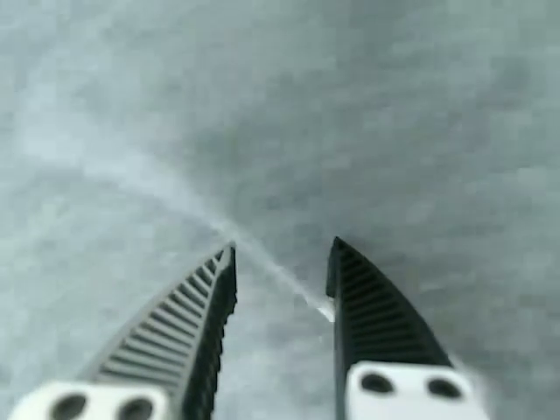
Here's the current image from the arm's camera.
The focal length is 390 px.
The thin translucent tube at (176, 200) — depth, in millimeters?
Approx. 156 millimeters
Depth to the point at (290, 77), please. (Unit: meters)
Approx. 0.143 meters
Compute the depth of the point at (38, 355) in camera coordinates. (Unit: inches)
Approx. 6.7 inches
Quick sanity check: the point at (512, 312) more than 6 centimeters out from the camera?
Yes
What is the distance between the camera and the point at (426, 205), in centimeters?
Approx. 14.0 centimeters
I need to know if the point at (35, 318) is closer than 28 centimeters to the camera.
Yes
